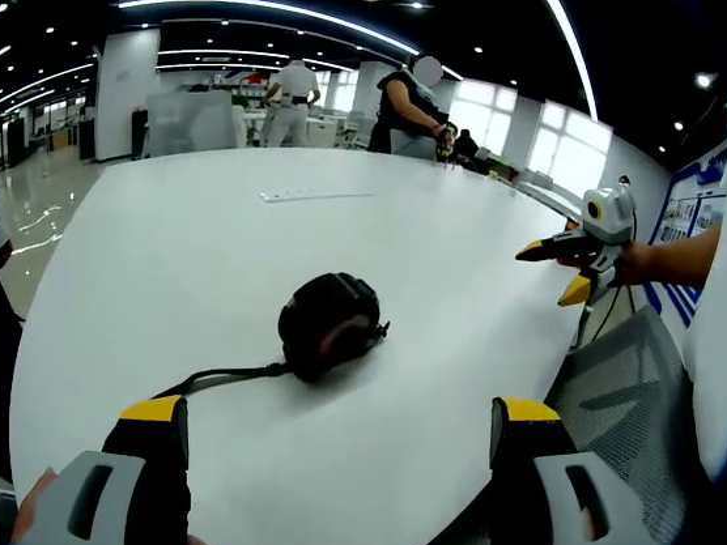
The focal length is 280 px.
Please tell me the depth of the tape measure near (330,324) as seen from the camera. A rough figure will do. 197 mm
Depth reading at the spot at pixel (382,305)? A rough figure will do. 342 mm
How far away does the spot at pixel (297,183) sit from the point where this was shot? A rough figure will do. 678 mm
